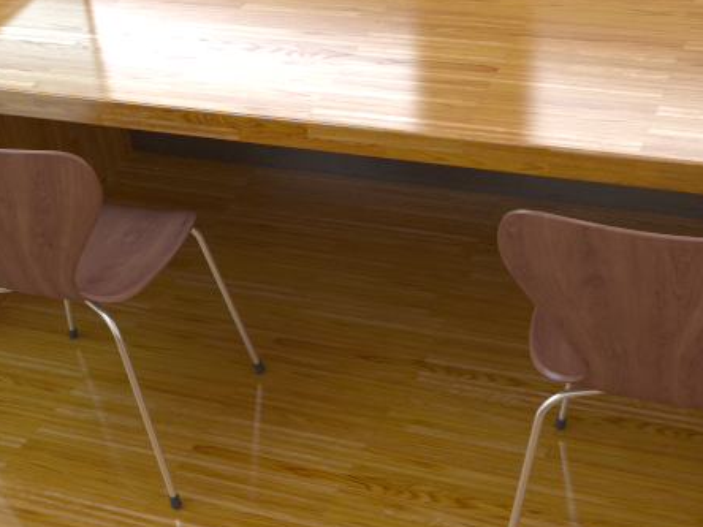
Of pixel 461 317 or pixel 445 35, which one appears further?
pixel 461 317

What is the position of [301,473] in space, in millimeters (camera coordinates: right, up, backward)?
(-85, -360, -2382)

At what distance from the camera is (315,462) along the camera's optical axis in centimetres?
240

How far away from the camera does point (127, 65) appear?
234 cm

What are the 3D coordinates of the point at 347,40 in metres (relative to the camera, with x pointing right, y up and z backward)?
(-0.01, 0.36, -2.32)

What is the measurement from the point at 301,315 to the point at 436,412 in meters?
0.39

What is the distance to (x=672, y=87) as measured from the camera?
2.10m

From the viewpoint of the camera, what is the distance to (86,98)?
7.42ft

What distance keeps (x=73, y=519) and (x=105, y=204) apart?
550 millimetres

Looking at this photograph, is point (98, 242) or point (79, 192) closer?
point (79, 192)

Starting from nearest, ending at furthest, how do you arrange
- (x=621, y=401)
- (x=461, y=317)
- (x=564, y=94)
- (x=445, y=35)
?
(x=564, y=94), (x=445, y=35), (x=621, y=401), (x=461, y=317)

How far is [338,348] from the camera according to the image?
2.64 meters

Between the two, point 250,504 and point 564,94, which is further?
point 250,504

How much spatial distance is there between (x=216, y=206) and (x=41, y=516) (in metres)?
0.94

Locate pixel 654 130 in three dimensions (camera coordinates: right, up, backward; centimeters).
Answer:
(42, 18, -201)

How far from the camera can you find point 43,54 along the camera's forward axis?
2399 millimetres

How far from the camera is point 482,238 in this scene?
2881 mm

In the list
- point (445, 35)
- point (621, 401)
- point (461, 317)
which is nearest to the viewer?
point (445, 35)

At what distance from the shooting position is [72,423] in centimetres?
254

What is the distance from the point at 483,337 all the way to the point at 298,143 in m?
0.65

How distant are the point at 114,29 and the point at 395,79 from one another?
1.80ft

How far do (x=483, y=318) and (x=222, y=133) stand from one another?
2.36ft

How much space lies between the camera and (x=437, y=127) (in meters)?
2.08
